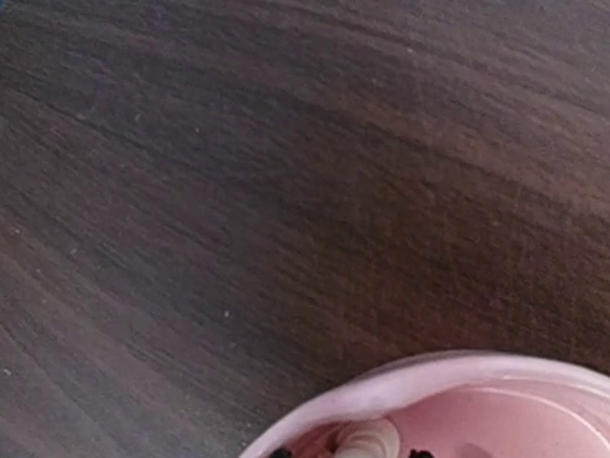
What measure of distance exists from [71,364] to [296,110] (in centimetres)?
11.0

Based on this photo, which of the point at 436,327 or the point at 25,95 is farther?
the point at 25,95

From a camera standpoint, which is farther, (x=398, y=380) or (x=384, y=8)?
(x=384, y=8)

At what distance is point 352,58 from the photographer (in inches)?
5.71

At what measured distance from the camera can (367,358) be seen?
13.1 cm

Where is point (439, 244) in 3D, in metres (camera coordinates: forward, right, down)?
(0.132, 0.036, 0.004)

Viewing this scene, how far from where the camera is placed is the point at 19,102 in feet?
0.561

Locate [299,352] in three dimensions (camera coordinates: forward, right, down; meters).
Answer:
(0.135, -0.002, 0.034)

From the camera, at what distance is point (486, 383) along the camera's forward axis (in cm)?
11.7

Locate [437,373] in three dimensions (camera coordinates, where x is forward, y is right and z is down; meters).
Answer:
(0.121, 0.034, 0.037)

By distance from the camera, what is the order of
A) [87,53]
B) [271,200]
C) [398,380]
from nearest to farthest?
1. [398,380]
2. [271,200]
3. [87,53]

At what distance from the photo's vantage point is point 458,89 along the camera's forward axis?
0.137m

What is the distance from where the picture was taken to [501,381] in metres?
0.116

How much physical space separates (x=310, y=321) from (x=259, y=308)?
15 mm

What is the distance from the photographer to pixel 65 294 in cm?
15.4

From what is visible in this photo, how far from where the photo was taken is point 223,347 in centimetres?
14.0

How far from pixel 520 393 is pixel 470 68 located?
0.094m

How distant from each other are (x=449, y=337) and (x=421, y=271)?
0.065 ft

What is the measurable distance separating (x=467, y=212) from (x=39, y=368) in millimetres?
149

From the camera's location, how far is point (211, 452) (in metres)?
0.136

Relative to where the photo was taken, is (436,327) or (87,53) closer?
(436,327)

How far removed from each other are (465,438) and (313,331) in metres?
0.050

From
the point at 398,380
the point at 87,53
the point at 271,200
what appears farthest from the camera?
the point at 87,53
